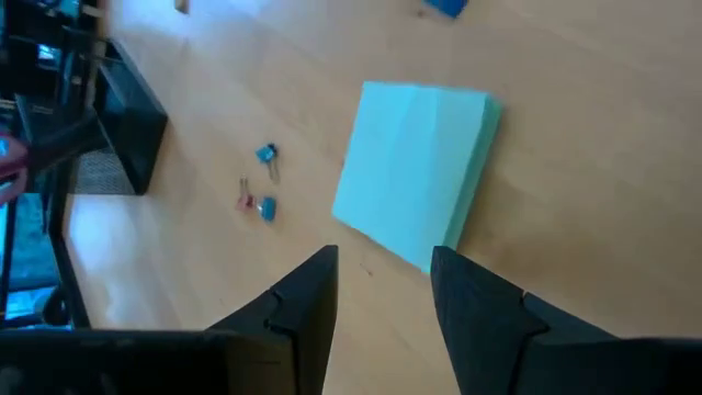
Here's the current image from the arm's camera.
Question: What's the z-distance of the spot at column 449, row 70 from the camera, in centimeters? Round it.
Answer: Around 16 cm.

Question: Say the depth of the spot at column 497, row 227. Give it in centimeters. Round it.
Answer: Around 15 cm.

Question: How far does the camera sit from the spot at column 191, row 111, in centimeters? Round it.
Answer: Around 33 cm.

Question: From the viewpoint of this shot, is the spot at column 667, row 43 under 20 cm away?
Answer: Yes.

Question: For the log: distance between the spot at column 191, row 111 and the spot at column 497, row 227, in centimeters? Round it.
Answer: Around 29 cm.

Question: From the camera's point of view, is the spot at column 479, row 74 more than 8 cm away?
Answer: Yes.

